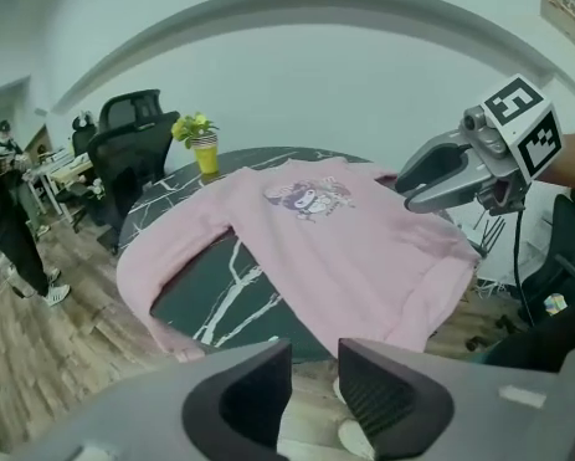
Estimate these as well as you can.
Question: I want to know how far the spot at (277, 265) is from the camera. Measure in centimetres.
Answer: 24 centimetres

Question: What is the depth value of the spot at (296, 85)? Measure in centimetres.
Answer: 87 centimetres

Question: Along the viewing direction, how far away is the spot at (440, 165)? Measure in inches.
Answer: 8 inches

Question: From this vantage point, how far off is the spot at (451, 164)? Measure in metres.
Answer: 0.18 metres

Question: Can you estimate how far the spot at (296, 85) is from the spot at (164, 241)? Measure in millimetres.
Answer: 1008 millimetres

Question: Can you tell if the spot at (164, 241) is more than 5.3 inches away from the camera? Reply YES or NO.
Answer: YES

